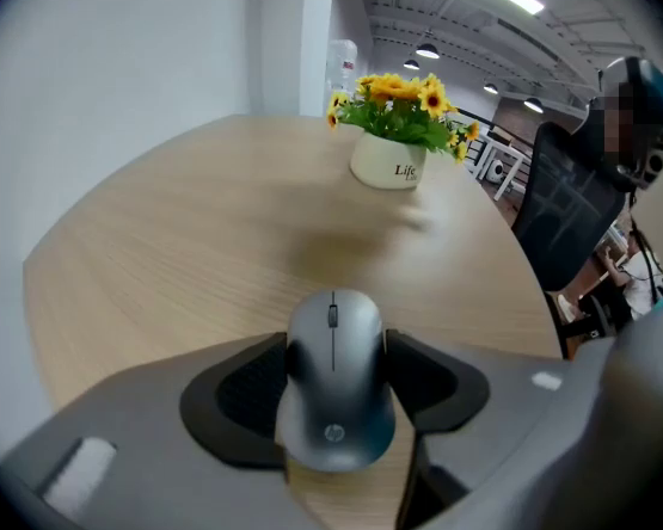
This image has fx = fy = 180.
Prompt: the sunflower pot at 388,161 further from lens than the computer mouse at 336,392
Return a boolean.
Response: True

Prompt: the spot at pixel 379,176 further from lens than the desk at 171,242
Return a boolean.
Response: True

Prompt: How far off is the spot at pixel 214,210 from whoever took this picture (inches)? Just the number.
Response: 8.3

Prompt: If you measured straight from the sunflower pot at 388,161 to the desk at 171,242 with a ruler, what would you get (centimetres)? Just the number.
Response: 31.4

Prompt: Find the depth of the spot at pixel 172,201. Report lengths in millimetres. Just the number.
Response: 219

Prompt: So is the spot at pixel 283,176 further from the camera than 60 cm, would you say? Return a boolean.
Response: False

